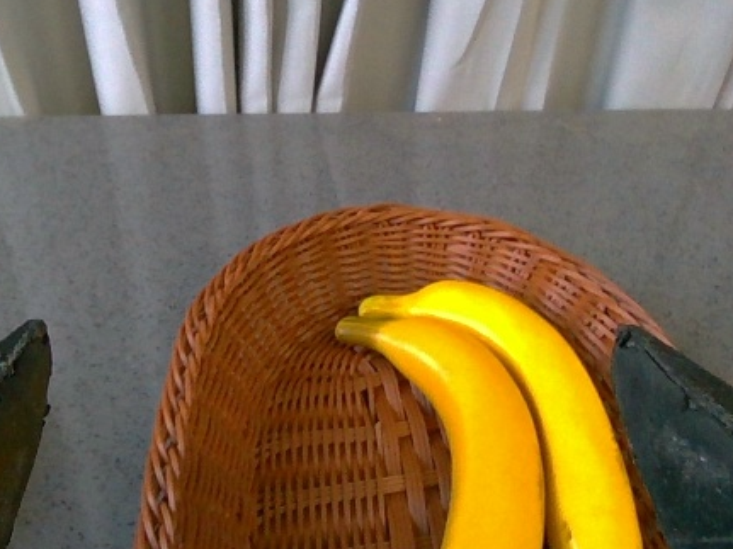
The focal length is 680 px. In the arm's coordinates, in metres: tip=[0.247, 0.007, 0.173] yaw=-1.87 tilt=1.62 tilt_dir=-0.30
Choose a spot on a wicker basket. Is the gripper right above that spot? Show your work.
Wicker basket: pixel (300, 459)
Going straight down, the gripper lands: below the image
Error right in the image ≈ -0.002 m
Error up in the image ≈ 0.159 m
Image right, in the arm's axes = (cos(yaw), sin(yaw)) = (cos(-1.87), sin(-1.87)) = (-0.295, -0.956)
Image up, in the arm's axes = (-sin(yaw), cos(yaw)) = (0.956, -0.295)
Move = error right × image right + error up × image up = -0.002 × (-0.295, -0.956) + 0.159 × (0.956, -0.295) = (0.153, -0.045) m
New position = tip + move = (0.247, 0.007) + (0.153, -0.045) = (0.400, -0.038) m
Distance to move = √(0.153² + (-0.045)²) = 0.159 m
Lined up (within 0.02 m)? 0.159 ≥ 0.02, so no
